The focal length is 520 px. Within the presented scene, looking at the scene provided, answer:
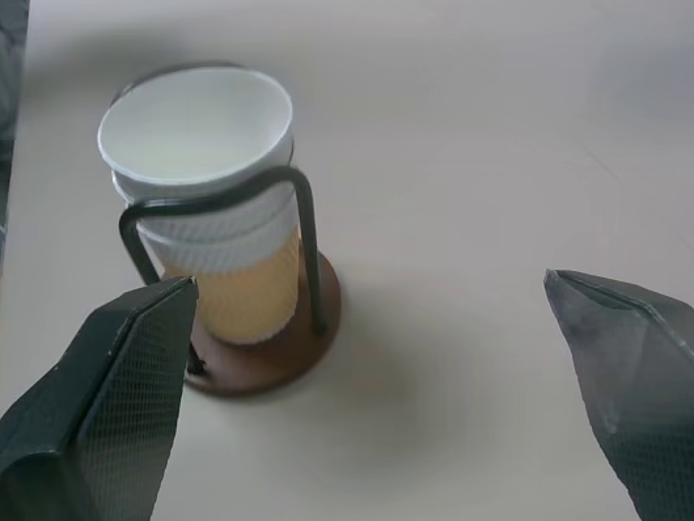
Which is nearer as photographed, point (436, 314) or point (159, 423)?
point (159, 423)

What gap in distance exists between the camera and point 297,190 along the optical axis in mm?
196

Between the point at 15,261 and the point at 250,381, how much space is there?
0.591 feet

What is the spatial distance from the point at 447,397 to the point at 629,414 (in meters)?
0.179

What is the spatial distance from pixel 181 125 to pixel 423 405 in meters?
0.166

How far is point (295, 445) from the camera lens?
23.8 cm

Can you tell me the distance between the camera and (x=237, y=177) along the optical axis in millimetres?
173

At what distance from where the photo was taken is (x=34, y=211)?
1.110 feet

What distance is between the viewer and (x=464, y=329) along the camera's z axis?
275mm

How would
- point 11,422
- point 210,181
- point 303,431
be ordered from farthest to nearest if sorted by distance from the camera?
point 303,431, point 210,181, point 11,422

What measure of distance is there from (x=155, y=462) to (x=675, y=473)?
0.236 ft

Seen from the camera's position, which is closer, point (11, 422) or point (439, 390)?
point (11, 422)

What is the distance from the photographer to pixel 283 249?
22.3 centimetres

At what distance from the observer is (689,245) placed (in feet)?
1.030

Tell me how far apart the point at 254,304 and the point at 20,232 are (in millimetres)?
196

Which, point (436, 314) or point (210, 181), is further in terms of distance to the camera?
point (436, 314)

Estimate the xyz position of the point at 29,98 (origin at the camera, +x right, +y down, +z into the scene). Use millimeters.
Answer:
(-268, -136, 420)

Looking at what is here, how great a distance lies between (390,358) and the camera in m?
0.266

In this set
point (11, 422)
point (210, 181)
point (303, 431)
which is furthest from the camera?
point (303, 431)

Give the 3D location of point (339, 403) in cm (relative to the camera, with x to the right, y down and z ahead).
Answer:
(-0.4, 6.9, 25.1)

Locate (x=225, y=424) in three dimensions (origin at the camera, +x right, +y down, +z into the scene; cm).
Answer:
(-5.7, 7.7, 24.4)

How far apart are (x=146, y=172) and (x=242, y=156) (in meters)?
0.034

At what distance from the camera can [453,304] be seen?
0.284 m
